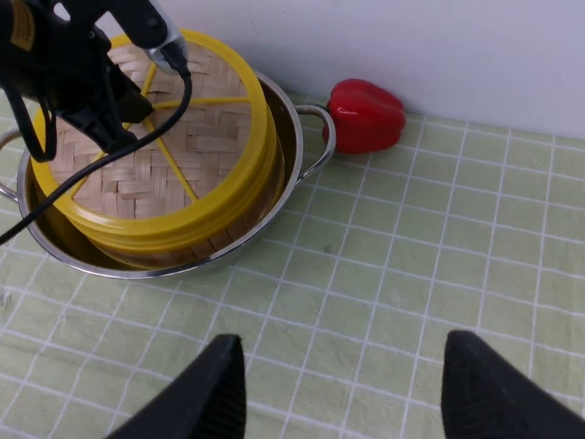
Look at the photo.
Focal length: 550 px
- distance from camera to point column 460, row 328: 499mm
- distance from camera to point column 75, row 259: 491mm
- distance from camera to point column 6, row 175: 665mm
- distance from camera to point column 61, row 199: 519mm
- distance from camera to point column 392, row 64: 600mm
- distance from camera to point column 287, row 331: 515mm
